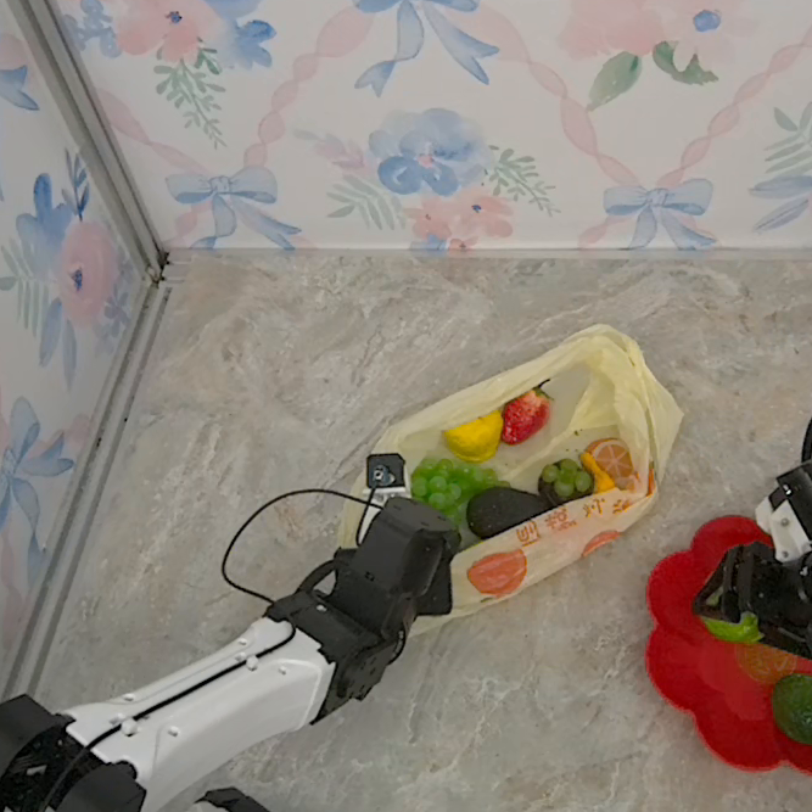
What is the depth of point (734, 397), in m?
1.087
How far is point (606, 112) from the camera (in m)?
1.099
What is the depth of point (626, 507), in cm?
93.9
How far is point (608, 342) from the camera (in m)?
0.974
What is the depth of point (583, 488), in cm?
95.2
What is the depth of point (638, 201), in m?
1.207
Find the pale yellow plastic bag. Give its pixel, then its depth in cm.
(527, 471), 101.8 cm
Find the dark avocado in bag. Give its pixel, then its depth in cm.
(491, 510), 93.5 cm
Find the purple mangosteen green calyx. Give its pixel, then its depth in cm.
(564, 480), 94.9 cm
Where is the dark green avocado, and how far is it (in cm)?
(804, 703), 80.2 cm
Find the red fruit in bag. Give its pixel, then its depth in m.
(524, 416), 1.020 m
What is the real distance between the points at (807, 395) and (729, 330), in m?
0.129
